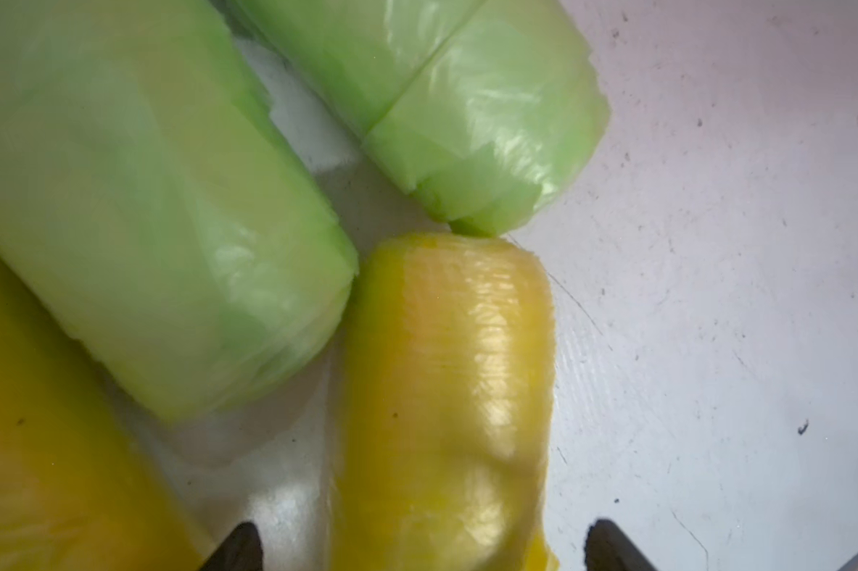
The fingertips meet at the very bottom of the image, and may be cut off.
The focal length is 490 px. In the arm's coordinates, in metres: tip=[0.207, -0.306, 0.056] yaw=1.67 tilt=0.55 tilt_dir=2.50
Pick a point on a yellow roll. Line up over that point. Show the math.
Yellow roll: at (442, 564)
Going straight down, the gripper lands at: (419, 552)
Gap right in the image ~ 0.004 m
Gap up in the image ~ -0.002 m
Image right, in the arm's axes = (cos(yaw), sin(yaw)) = (cos(1.67), sin(1.67)) = (-0.099, 0.995)
Image up, in the arm's axes = (-sin(yaw), cos(yaw)) = (-0.995, -0.099)
Move = gap right * image right + gap up * image up = 0.004 * (-0.099, 0.995) + (-0.002) * (-0.995, -0.099) = (0.002, 0.004) m
New position = tip + move = (0.207, -0.306) + (0.002, 0.004) = (0.209, -0.302) m
Distance to move = sqrt(0.002**2 + 0.004**2) = 0.004 m
Lined up before moving (within 0.02 m)? 0.004 < 0.02, so yes
